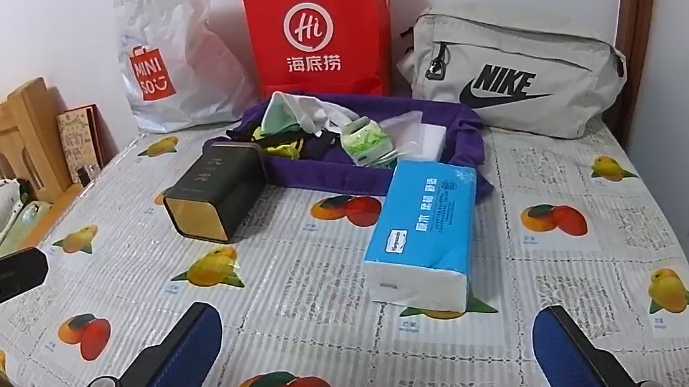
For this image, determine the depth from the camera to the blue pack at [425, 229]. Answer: 33.3 centimeters.
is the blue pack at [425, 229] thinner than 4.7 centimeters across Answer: No.
